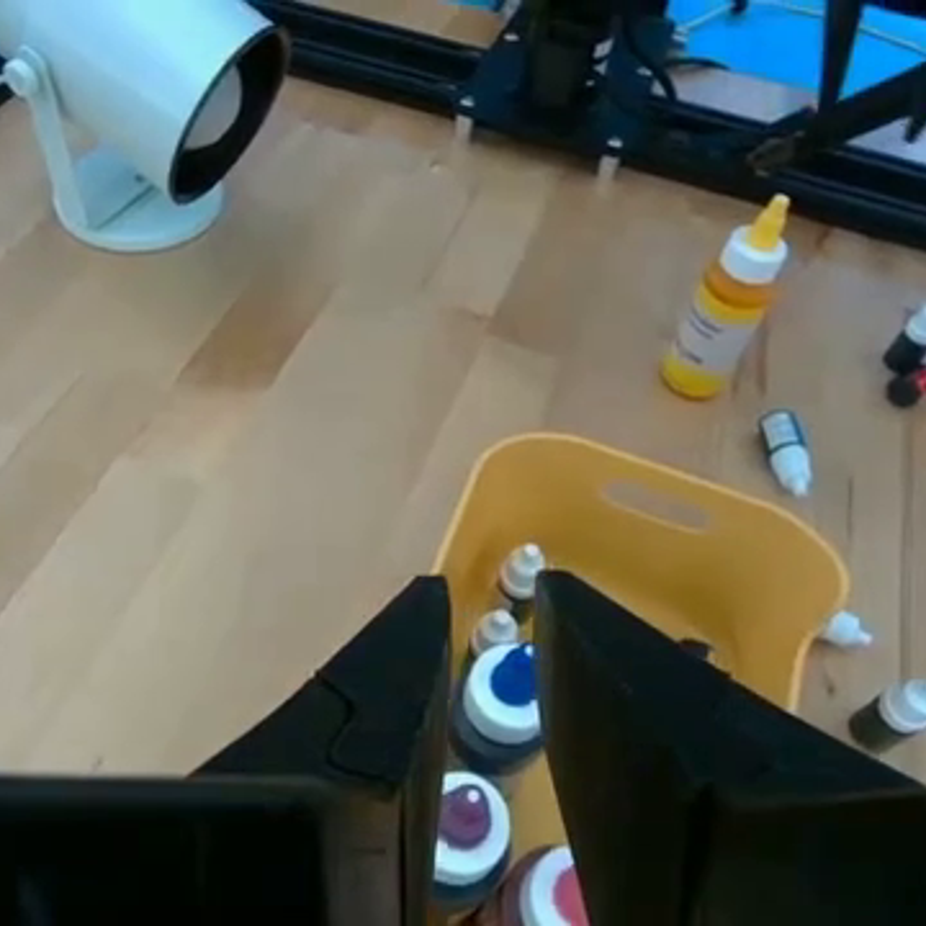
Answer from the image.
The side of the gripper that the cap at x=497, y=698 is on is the right.
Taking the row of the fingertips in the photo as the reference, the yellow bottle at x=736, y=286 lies above it.
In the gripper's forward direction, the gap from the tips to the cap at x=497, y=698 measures 12 cm.
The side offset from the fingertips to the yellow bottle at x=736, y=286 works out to 16 cm right.
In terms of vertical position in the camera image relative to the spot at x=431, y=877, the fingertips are further up.
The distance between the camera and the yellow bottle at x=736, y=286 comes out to 40 cm.
